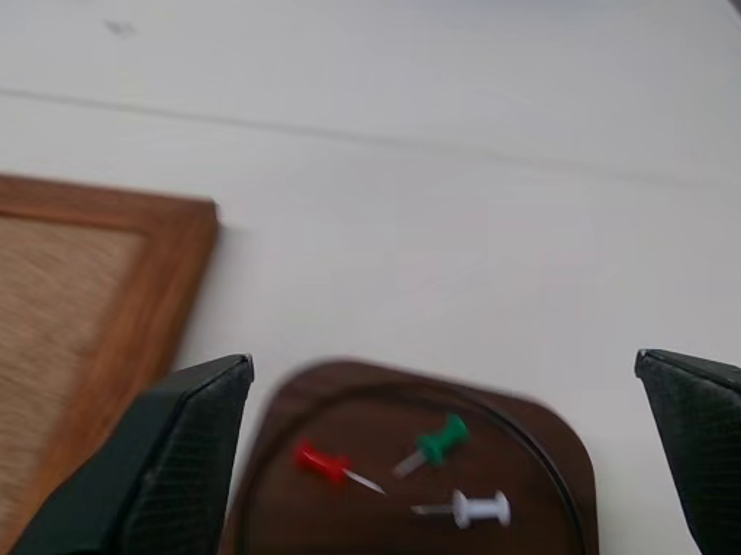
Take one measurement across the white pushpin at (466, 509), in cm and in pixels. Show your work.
Physical span ≈ 2.6 cm
Edges: (412, 509), (509, 509)
Apparent span = 509 − 412 = 97 px
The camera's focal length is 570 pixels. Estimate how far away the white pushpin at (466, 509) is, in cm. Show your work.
Depth = focal length × physical span ÷ apparent span = 570 × 2.6 ÷ 97 = 15.3 cm
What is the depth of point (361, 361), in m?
0.170
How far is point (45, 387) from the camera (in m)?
0.152
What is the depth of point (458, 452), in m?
0.156
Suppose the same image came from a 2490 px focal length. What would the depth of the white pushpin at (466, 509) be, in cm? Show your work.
Depth = focal length × physical span ÷ apparent span = 2490 × 2.6 ÷ 97 = 66.7 cm
